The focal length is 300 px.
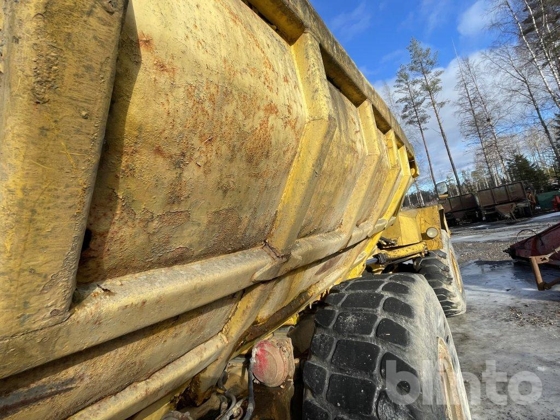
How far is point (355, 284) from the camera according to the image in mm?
2172

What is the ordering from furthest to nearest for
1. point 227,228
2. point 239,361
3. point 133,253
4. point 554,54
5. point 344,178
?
point 554,54 > point 239,361 > point 344,178 > point 227,228 > point 133,253

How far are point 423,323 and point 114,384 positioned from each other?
1650 millimetres

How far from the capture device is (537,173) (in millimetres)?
26891

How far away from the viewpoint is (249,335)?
1756mm

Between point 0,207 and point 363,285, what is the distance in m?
2.01

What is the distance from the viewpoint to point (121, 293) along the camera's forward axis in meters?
0.79

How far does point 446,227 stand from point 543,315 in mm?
2300

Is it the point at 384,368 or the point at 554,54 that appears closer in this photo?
the point at 384,368

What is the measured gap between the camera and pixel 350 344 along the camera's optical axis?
176 cm

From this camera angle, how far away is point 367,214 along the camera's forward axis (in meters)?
2.70

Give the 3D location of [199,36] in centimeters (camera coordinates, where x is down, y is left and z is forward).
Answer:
(-51, 24, 87)

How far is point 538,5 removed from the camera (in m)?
16.4

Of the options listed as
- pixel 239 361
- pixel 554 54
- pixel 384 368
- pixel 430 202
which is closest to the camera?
pixel 384 368

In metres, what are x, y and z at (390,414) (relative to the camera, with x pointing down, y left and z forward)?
(1.06, -0.57, 1.53)

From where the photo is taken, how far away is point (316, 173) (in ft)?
4.57

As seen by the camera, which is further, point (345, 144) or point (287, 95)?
point (345, 144)

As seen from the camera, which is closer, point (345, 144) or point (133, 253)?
point (133, 253)

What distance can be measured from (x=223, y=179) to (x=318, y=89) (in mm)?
715

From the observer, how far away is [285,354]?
2107 millimetres

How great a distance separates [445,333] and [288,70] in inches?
87.2

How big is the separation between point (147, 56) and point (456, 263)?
608cm

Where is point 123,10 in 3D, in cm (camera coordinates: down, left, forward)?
(-41, 32, 61)
